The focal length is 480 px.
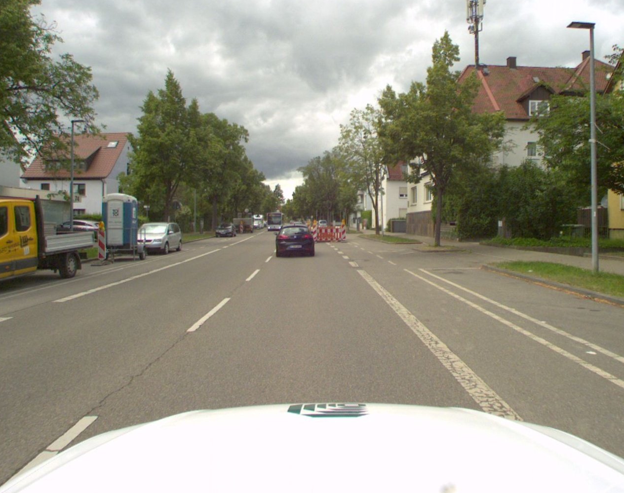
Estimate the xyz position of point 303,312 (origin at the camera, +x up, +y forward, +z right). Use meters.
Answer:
(-1.08, 8.15, -0.14)

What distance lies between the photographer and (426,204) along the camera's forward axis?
3856 centimetres

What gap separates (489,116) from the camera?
920 inches

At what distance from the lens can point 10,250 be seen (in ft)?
37.0

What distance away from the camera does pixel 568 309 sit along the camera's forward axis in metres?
8.02

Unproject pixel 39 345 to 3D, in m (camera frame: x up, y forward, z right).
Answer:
(-1.22, 6.16, -3.43)

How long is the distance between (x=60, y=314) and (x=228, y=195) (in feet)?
176

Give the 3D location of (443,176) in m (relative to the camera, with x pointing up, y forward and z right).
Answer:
(3.64, 24.78, 6.88)

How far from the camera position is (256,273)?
14687 millimetres

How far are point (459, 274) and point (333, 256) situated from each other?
7.83 metres

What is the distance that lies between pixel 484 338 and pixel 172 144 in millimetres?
29788

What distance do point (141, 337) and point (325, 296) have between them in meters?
4.25

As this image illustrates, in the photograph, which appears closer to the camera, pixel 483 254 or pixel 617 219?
pixel 483 254

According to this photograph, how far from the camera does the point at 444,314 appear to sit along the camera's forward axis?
787 cm

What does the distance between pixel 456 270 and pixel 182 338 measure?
1007 centimetres

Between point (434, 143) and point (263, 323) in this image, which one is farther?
point (434, 143)

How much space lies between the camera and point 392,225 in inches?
2115

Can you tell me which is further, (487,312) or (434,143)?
(434,143)

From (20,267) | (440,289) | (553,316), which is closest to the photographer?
(553,316)

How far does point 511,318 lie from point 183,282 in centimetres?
839

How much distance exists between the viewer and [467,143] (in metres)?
22.2

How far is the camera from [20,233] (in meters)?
11.7

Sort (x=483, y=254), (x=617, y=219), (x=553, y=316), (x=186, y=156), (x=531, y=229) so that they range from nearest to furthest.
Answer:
(x=553, y=316) → (x=483, y=254) → (x=531, y=229) → (x=617, y=219) → (x=186, y=156)
